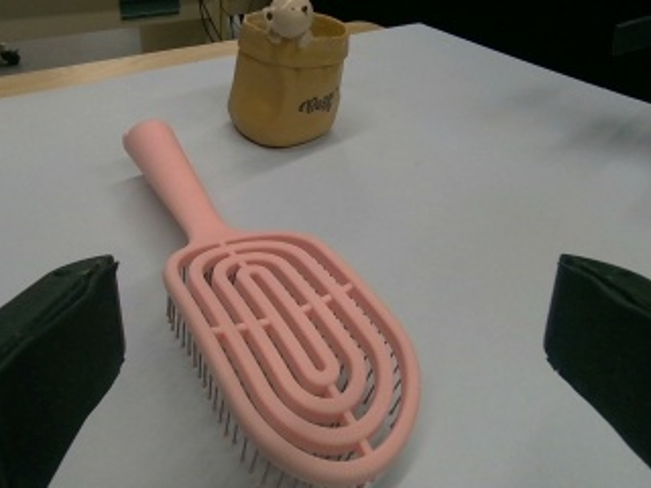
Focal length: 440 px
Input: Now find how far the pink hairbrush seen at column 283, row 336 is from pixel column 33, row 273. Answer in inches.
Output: 5.2 inches.
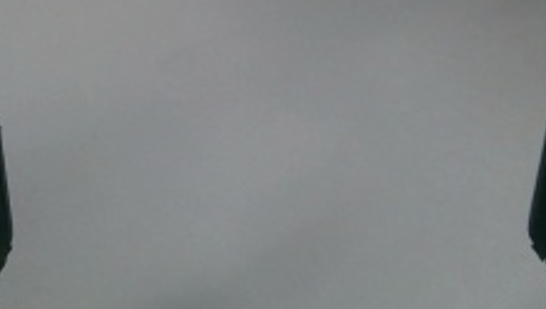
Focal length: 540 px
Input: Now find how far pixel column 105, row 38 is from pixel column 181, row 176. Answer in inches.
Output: 3.0 inches.
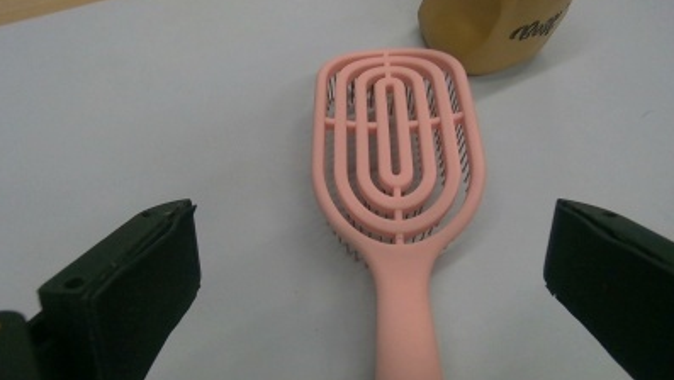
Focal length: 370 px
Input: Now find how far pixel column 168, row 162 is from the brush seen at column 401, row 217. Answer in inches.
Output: 5.0 inches.
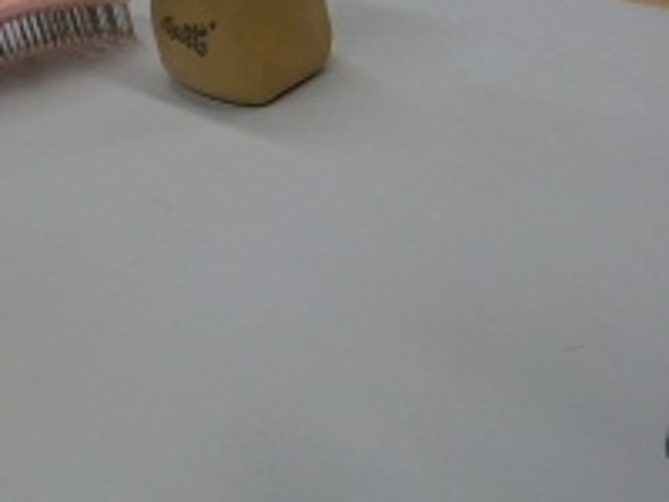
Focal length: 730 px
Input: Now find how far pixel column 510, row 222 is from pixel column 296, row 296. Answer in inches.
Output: 3.0 inches.
